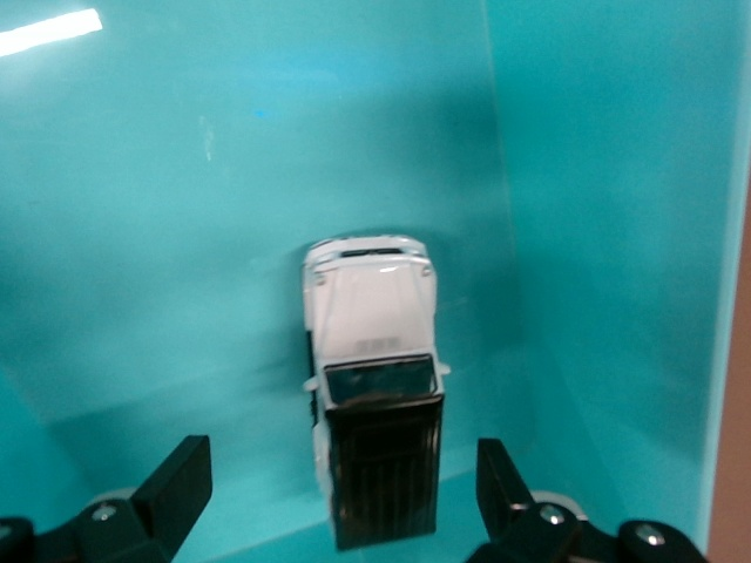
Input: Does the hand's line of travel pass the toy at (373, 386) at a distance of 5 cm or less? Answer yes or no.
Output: yes
